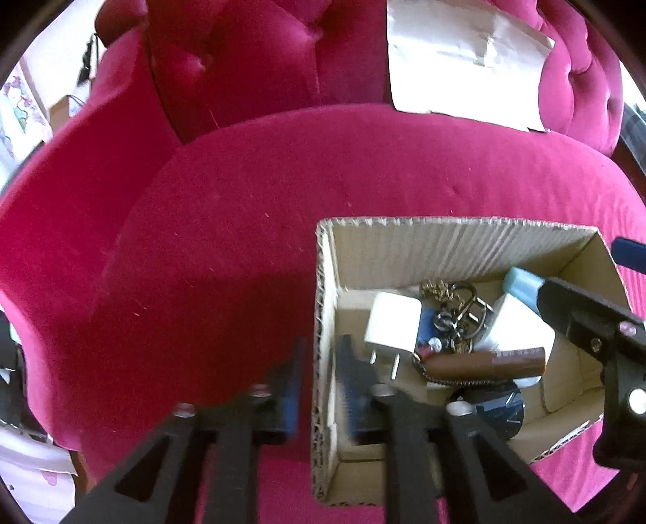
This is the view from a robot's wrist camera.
**Question:** Give the pixel coordinates of the red velvet armchair. If something is missing from the image, reply "absent".
**Answer:** (x=242, y=242)

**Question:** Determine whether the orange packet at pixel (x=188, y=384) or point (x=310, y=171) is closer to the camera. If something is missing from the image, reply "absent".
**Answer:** absent

